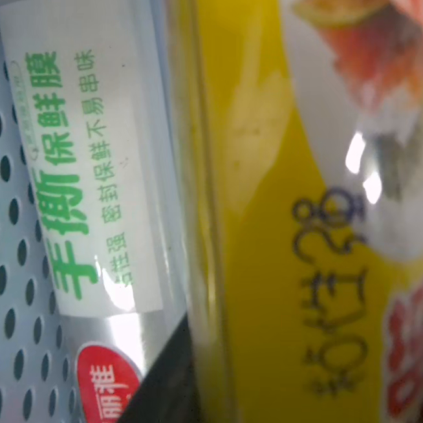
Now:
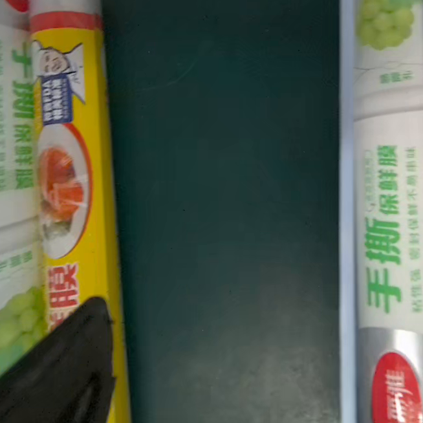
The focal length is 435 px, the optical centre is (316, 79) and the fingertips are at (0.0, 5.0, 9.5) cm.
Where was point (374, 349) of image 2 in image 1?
[70, 342]
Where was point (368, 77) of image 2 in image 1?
out of view
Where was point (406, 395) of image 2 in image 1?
[120, 390]
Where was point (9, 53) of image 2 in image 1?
out of view
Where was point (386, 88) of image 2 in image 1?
out of view
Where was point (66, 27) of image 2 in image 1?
out of view
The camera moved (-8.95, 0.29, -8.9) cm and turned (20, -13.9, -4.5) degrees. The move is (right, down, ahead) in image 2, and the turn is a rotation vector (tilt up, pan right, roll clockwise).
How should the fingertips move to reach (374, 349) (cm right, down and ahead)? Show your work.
In image 1: (70, 342)
Lens distortion: small
Corrected for the turn = (70, 342) rotated by (-20, 13.9, 4.5) degrees = (113, 535)
Shift in x = 113 − 374 = -261 px
Pixels from centre = 113 − 316 = -203 px
Depth = (focal length × move right − pixels from centre × move ahead) ÷ shift = (435 × (-8.95) − (-203) × (-8.9)) ÷ (-261) = (-3893.25 − 1806.7) ÷ (-261) = -5699.95 ÷ (-261) = 21.8 cm
Right of the camera ≈ 2.9 cm
Down from the camera ≈ 12.7 cm
From the fingertips = (right, down, depth) − fingertips = (2.9, 12.7, 21.8) − (0.0, 5.0, 9.5) = (2.9, 7.7, 12.3) cm
If I closed now, would that point be between the fingertips? no
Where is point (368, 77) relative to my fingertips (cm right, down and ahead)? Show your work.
In image 1: out of view, so can't triangulate
Depth by eye ≈ 23.9 cm
Right of the camera = (x − centre x) × depth ÷ focal length = (368 − 316) × 23.9 ÷ 435 = 2.9 cm
Down from the camera = (y − centre y) × depth ÷ focal length = (77 − 79) × 23.9 ÷ 435 = -0.1 cm
From the fingertips = (right, down, depth) − fingertips = (2.9, -0.1, 23.9) − (0.0, 5.0, 9.5) = (2.9, -5.1, 14.4) cm
If I closed now, would that point be between the fingertips? no
